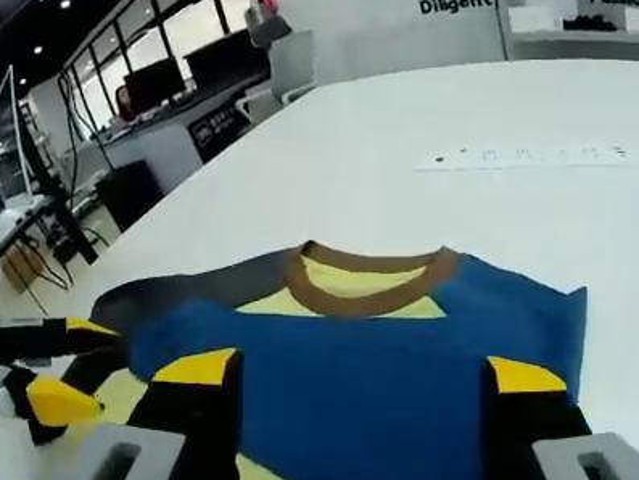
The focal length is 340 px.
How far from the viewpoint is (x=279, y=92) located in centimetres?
213.2

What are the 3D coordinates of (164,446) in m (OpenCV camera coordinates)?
(-0.033, 0.043, 0.056)

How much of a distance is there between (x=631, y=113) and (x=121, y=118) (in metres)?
3.445

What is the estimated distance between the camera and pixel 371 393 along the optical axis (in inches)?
7.10

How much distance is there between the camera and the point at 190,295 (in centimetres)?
31.0

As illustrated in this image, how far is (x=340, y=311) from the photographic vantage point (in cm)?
24.1

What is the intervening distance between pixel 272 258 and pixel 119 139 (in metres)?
2.505

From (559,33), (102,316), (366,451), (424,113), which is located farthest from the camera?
(559,33)

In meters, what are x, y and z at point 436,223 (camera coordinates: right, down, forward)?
(0.104, -0.014, 0.290)

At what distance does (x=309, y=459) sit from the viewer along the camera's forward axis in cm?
15.8

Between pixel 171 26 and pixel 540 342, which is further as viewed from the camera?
pixel 171 26

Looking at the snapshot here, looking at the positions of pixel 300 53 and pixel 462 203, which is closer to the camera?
pixel 462 203

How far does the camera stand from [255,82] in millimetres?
2244

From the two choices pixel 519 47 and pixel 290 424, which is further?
pixel 519 47

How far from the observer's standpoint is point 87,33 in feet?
11.204

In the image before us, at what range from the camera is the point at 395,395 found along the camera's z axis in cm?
17.4

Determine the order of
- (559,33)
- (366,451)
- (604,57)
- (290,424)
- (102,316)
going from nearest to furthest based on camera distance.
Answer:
1. (366,451)
2. (290,424)
3. (102,316)
4. (559,33)
5. (604,57)

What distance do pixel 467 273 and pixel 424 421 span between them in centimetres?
11.4

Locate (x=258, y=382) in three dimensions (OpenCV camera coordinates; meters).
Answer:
(-0.042, 0.095, 0.209)

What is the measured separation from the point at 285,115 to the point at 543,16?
1610 mm

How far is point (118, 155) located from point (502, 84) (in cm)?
265.2

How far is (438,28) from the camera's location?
32.58 inches

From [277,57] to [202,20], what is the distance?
187.6 cm
